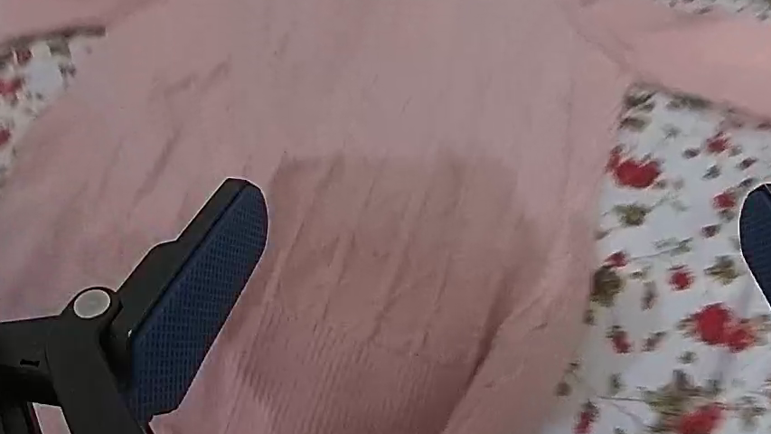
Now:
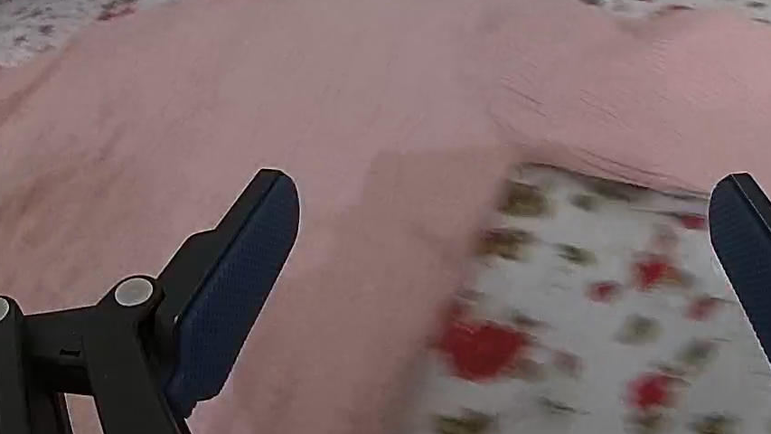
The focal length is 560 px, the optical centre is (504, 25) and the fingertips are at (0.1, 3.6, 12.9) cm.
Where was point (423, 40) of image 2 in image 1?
[542, 0]
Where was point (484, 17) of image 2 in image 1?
out of view
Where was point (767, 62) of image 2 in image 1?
[768, 53]
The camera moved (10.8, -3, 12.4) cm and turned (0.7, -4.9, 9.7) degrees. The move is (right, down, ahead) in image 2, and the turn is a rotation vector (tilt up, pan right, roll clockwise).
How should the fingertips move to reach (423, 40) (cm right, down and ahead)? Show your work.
Match in image 1: (542, 0)
Lens distortion: small
Corrected for the turn = (542, 0) rotated by (-0.7, 4.9, -9.7) degrees = (586, -4)
Disparity in x = 586 - 423 = 163 px
Pixels from centre = 586 - 504 = 82 px
Depth = (focal length * move right - pixels from centre * move ahead) / disparity = (560 * 10.8 - 82 * 12.4) / 163 = (6048 - 1016.8) / 163 = 5031.2 / 163 = 30.9 cm
Right of the camera = (x - centre x) * depth / focal length = (423 - 504) * 30.9 / 560 = -4.5 cm
Down from the camera = (y - centre y) * depth / focal length = (40 - 25) * 30.9 / 560 = 0.8 cm
From the fingertips = (right, down, depth) - fingertips = (-4.5, 0.8, 30.9) - (0.1, 3.6, 12.9) = (-4.6, -2.8, 18.0) cm
Between the fingers? no
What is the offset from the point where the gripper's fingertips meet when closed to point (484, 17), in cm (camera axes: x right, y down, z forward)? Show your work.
Match in image 1: out of view, so can't triangulate
Depth by eye ~ 32.4 cm
Right of the camera = (x - centre x) * depth / focal length = (484 - 504) * 32.4 / 560 = -1.2 cm
Down from the camera = (y - centre y) * depth / focal length = (17 - 25) * 32.4 / 560 = -0.5 cm
From the fingertips = (right, down, depth) - fingertips = (-1.2, -0.5, 32.4) - (0.1, 3.6, 12.9) = (-1.3, -4.1, 19.5) cm
Between the fingers? no
